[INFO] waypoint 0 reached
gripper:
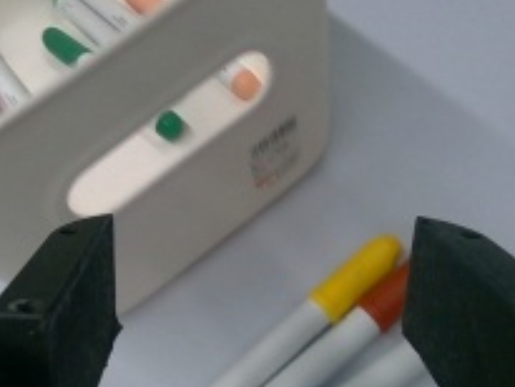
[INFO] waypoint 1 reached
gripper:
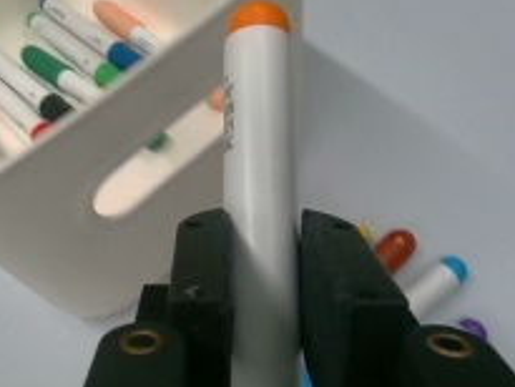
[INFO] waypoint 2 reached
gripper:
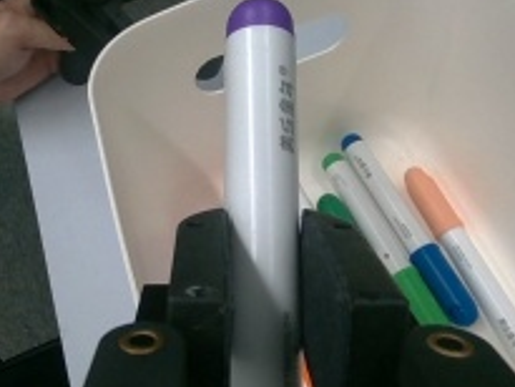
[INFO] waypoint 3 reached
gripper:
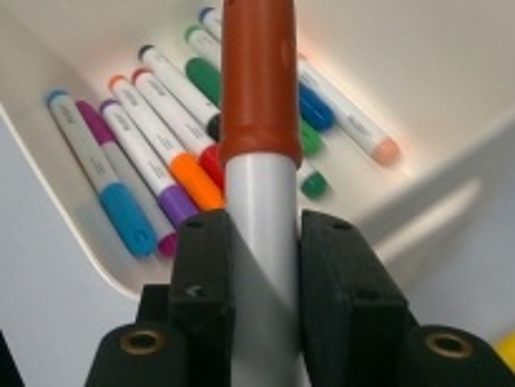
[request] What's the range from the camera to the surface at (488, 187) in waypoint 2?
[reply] 31.0 centimeters
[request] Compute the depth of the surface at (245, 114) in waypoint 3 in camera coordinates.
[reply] 10.6 centimeters
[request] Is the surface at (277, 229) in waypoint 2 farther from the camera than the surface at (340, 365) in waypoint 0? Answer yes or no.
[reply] no
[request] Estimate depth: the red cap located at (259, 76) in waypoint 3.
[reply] 11.0 centimeters
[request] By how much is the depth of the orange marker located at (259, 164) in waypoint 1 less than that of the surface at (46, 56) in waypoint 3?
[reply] 23.7 centimeters
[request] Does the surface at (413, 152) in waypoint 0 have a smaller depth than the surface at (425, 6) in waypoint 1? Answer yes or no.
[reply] yes
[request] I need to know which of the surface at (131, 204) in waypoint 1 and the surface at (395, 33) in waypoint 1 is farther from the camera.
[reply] the surface at (395, 33) in waypoint 1
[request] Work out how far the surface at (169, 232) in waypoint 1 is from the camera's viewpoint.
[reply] 25.0 centimeters
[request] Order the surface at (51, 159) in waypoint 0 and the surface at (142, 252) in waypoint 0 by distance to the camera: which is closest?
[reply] the surface at (51, 159) in waypoint 0
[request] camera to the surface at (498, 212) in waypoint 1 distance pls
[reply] 29.7 centimeters
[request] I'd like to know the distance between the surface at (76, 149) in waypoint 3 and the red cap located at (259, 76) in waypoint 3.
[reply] 24.1 centimeters
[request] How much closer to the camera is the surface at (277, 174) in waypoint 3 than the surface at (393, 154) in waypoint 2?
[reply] 25.3 centimeters
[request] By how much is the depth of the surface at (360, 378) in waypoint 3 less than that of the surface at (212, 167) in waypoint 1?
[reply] 16.7 centimeters
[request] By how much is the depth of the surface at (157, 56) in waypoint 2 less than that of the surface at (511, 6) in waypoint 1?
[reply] 11.2 centimeters
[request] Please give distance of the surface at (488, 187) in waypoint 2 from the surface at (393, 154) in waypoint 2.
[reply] 6.4 centimeters
